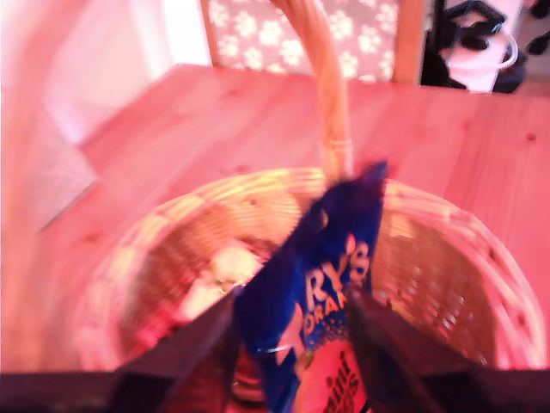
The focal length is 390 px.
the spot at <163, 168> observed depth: 462 millimetres
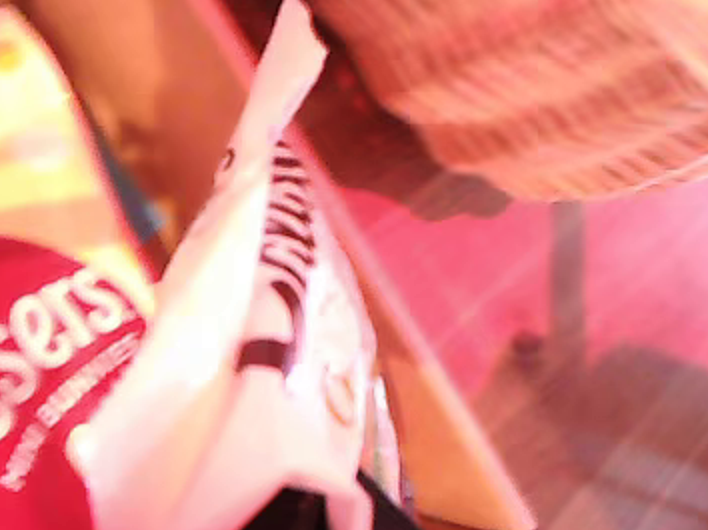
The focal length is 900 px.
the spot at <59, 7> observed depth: 218 millimetres
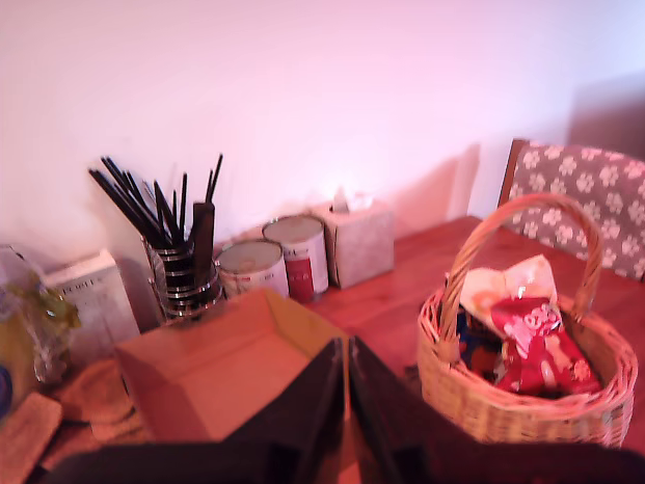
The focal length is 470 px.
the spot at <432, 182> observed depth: 935 millimetres
